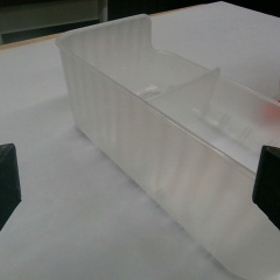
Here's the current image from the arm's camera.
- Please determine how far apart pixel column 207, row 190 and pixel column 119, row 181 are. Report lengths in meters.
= 0.092
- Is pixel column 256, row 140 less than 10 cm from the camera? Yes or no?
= no
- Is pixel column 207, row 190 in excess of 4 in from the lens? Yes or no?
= yes
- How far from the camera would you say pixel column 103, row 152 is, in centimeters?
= 24.5
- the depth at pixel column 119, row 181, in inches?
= 8.8
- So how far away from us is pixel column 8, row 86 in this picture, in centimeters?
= 31.4
